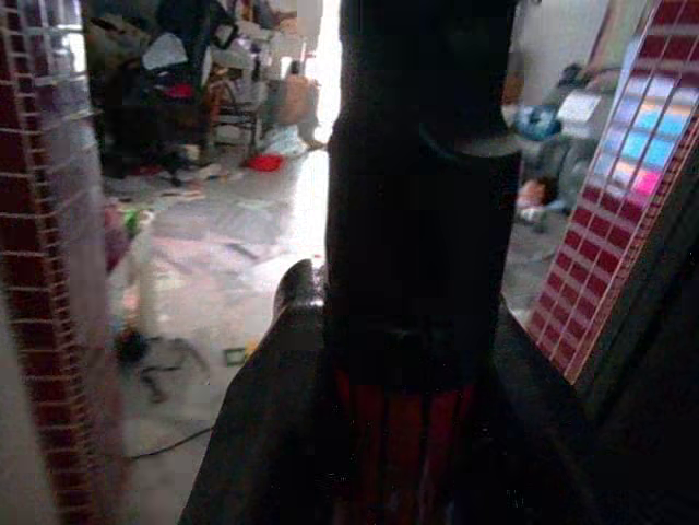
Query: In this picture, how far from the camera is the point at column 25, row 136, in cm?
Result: Approximately 50.5cm.
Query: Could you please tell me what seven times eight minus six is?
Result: Seven times eight minus six is fifty.
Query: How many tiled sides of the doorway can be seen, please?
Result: Two
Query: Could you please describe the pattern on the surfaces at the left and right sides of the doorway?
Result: They are covered in a grid of small dark red tiles with pale lines between them.
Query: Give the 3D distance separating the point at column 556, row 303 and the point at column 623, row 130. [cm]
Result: About 34.7cm apart.
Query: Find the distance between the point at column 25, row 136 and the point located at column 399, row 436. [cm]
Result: Looks like 60.3cm.
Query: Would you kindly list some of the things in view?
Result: Tiled door sides, a dark gripper, a cluttered floor, a thin dark cable
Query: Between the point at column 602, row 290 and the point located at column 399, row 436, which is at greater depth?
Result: The point at column 602, row 290, I'd say.
